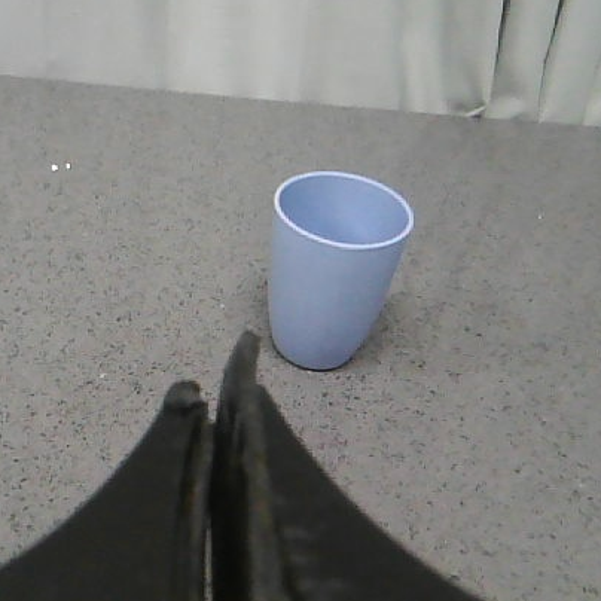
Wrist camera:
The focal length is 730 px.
Width-wise, the blue cup comes in at 68 millimeters.
The z-distance from the camera to the blue cup is 456 millimeters.
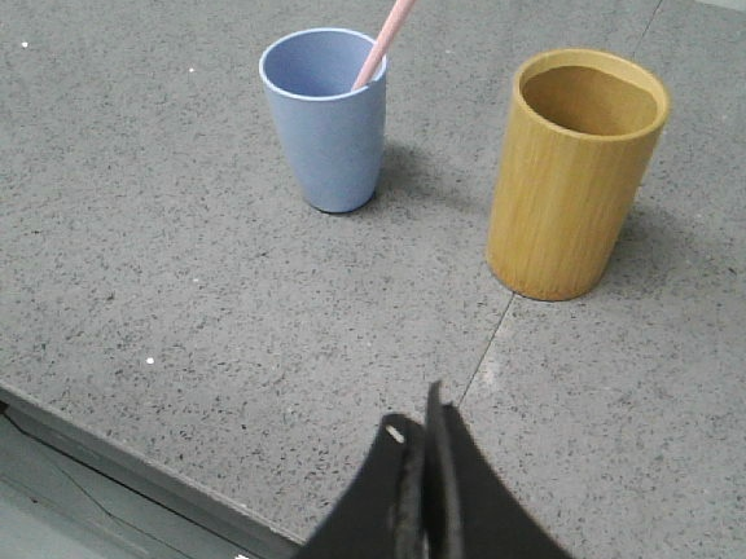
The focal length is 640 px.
The z-distance from the camera to the blue cup is 384 millimeters.
